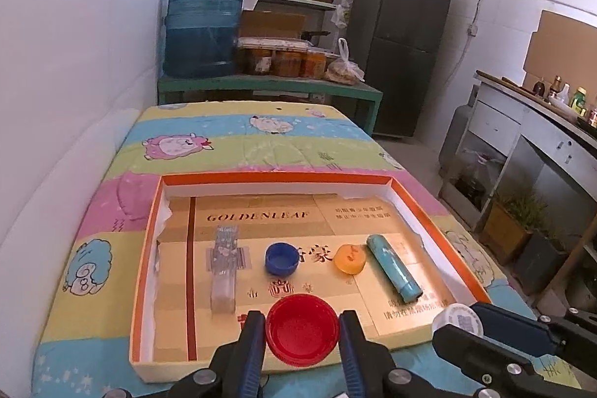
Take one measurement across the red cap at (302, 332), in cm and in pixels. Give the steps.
Physical size ≈ 3.0 cm
Opposite edges: (302, 293), (302, 366)
Apparent size = 366 − 293 = 73 px
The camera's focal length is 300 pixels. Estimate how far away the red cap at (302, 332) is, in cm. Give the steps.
Distance = focal length × physical size / apparent size = 300 × 3.0 / 73 = 12.3 cm
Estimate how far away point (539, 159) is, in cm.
111.4
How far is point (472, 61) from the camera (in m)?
1.63
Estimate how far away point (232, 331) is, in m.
0.22
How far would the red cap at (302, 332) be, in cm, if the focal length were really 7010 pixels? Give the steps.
Distance = focal length × physical size / apparent size = 7010 × 3.0 / 73 = 288.1 cm
